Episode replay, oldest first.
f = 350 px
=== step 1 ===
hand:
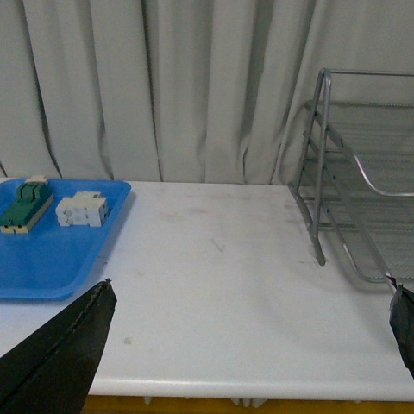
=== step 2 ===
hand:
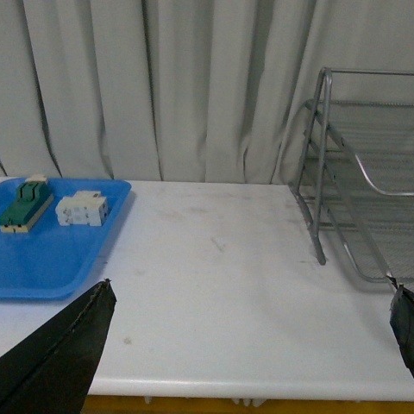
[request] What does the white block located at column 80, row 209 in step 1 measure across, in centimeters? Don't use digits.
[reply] eight centimetres
